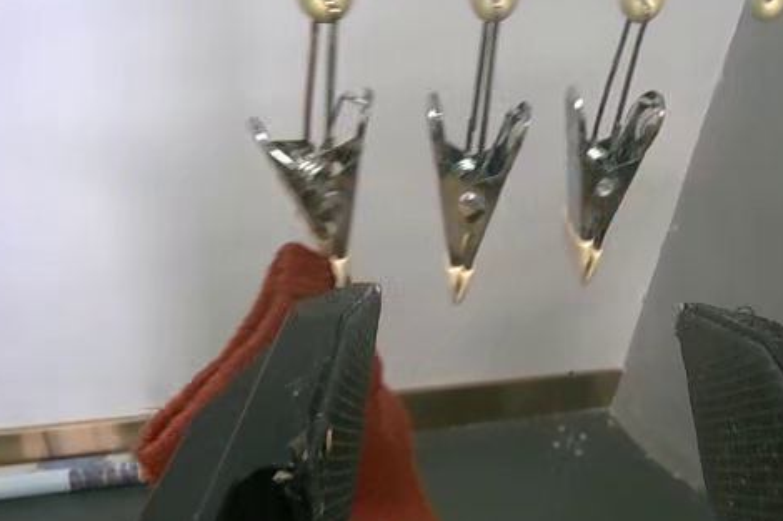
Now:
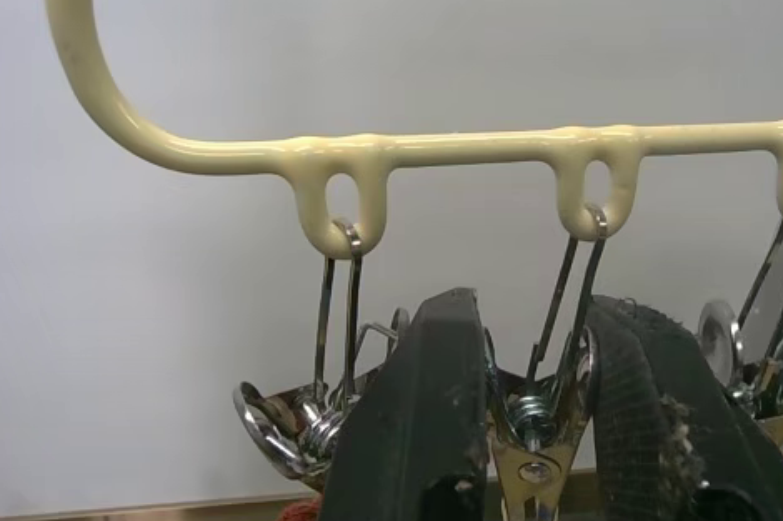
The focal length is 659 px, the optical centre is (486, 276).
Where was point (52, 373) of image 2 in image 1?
out of view
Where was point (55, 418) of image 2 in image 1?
out of view
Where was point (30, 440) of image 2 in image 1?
out of view
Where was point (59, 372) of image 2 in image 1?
out of view
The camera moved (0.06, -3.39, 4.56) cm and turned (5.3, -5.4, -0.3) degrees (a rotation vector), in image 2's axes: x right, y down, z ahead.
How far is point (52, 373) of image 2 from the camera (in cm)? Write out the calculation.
In image 1: out of view, so can't triangulate
Depth ≈ 82.2 cm
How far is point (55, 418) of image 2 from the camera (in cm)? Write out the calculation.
In image 1: out of view, so can't triangulate
Depth ≈ 85.3 cm
